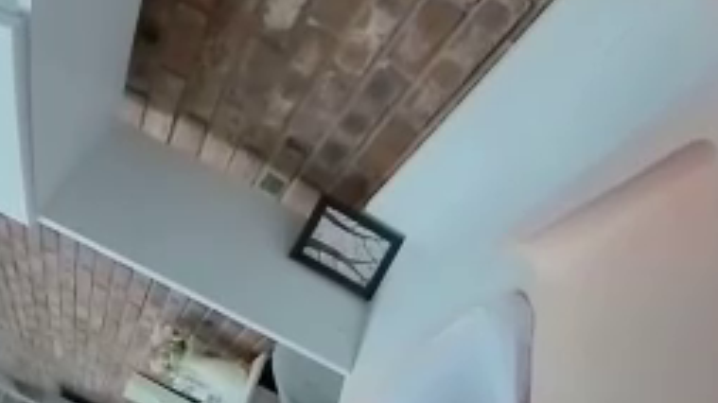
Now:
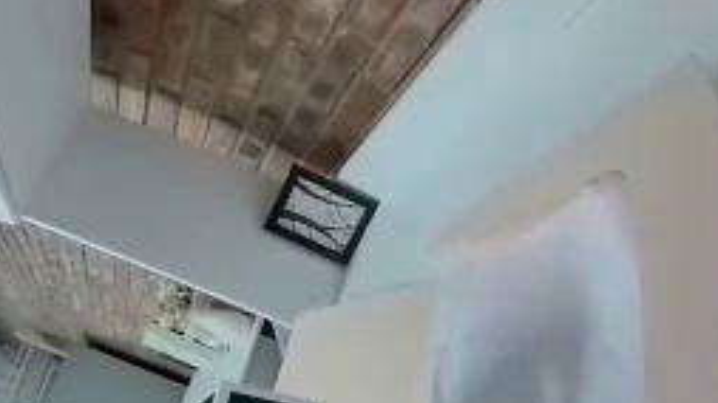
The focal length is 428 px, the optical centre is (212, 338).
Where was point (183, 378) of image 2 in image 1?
out of view
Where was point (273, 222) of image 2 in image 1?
[299, 251]
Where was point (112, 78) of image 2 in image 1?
[141, 97]
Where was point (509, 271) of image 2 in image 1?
[579, 267]
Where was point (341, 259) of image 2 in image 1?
[365, 294]
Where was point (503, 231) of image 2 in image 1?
[572, 228]
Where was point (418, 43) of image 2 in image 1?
[454, 80]
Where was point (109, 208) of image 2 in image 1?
[132, 219]
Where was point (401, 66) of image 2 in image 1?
[435, 102]
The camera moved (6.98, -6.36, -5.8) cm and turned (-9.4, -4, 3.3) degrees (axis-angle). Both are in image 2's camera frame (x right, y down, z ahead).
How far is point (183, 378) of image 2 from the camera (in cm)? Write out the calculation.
Same point in image 1: out of view, so can't triangulate
Depth by eye: about 279.0 cm
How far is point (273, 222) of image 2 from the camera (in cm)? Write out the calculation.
Same point in image 1: (299, 251)
Lens distortion: small
Corrected for the turn = (299, 251) rotated by (9.4, 4, -3.3) degrees = (328, 166)
Shift in y = 166 - 222 = -56 px
Pixels from centre = 166 - 338 = -172 px
Depth = (focal length * move down - pixels from centre * move ahead) / shift = (428 * (-6.36) - (-172) * (-5.8)) / (-56) = (-2722.08 - 997.6) / (-56) = -3719.68 / (-56) = 66.4 cm
